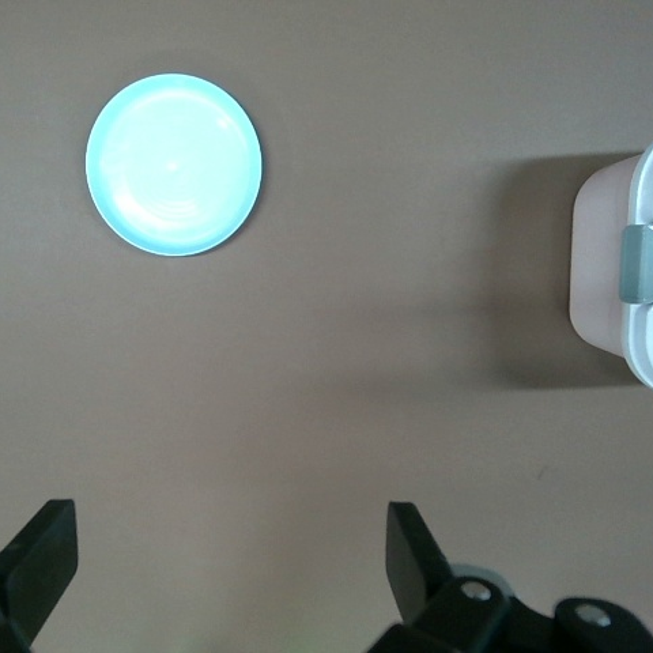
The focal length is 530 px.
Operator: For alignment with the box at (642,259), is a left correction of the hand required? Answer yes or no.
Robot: No
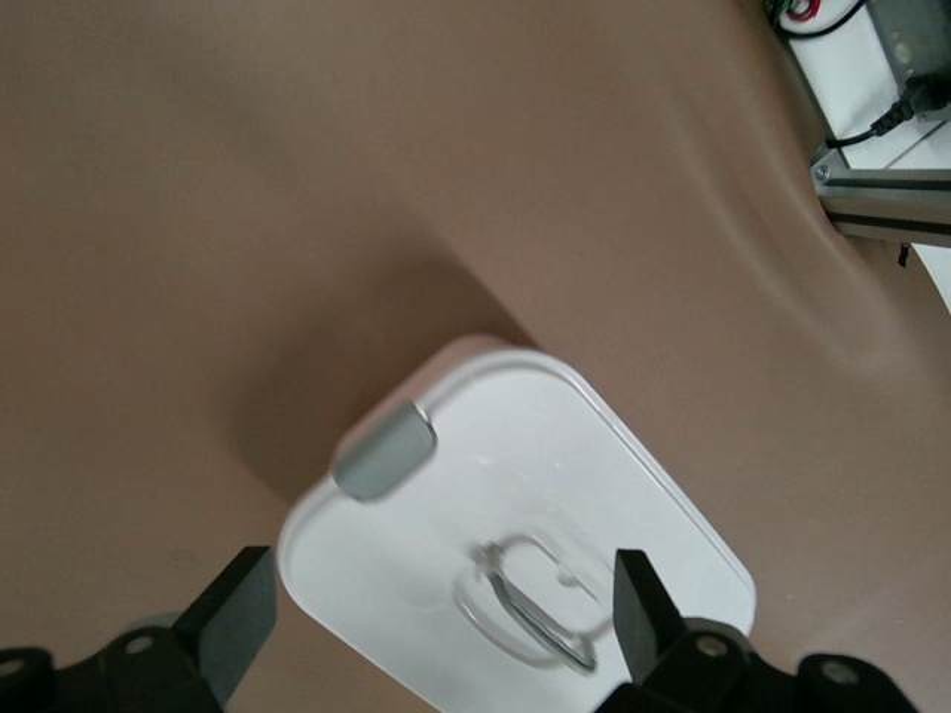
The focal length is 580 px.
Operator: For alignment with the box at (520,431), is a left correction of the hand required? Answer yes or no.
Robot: No
